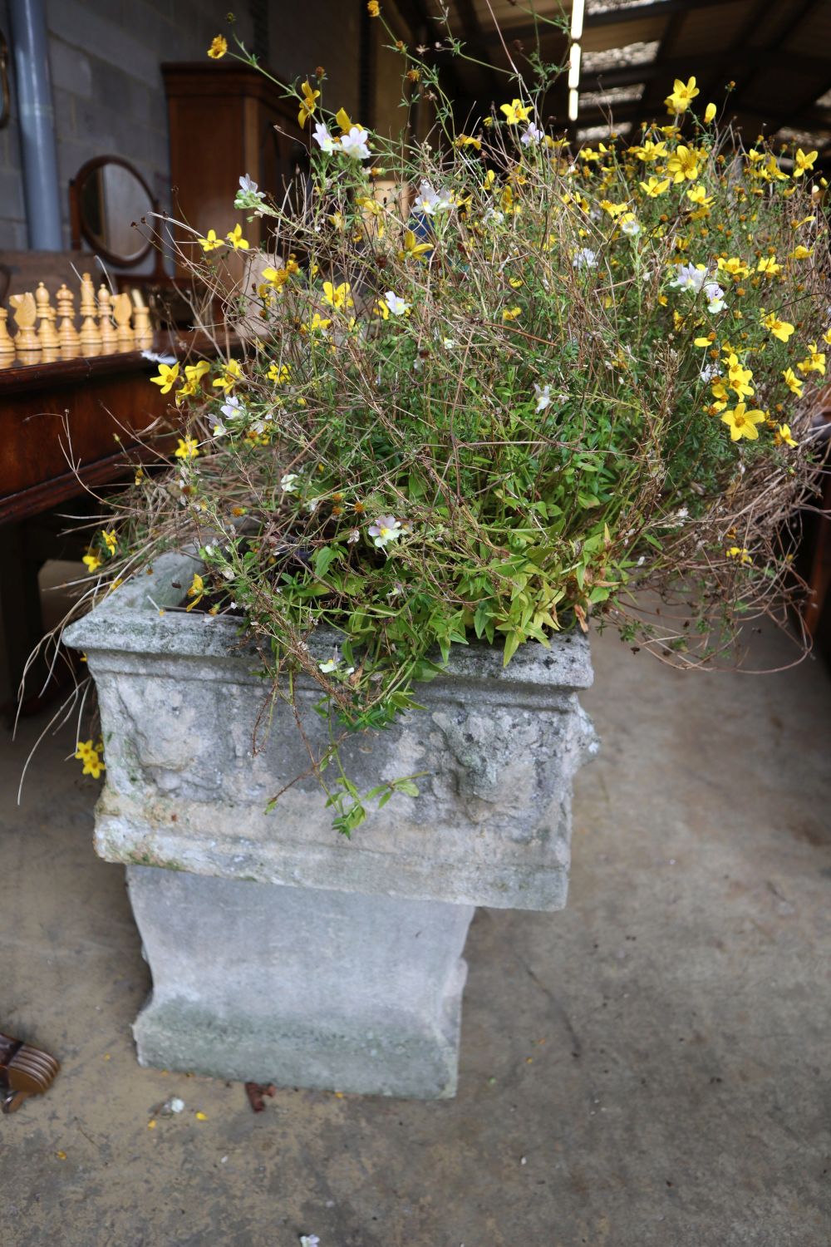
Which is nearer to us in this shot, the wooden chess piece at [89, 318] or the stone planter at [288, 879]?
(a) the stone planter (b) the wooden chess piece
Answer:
a
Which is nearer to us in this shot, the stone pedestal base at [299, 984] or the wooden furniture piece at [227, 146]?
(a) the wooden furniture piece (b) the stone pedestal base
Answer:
b
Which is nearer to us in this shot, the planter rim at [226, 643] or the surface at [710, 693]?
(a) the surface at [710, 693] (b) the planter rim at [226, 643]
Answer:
b
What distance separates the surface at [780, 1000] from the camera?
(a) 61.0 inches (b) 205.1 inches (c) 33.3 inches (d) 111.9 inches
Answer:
a
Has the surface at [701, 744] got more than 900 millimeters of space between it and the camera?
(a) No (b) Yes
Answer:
b
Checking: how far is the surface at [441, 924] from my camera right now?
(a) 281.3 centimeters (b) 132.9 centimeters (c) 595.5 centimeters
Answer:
b
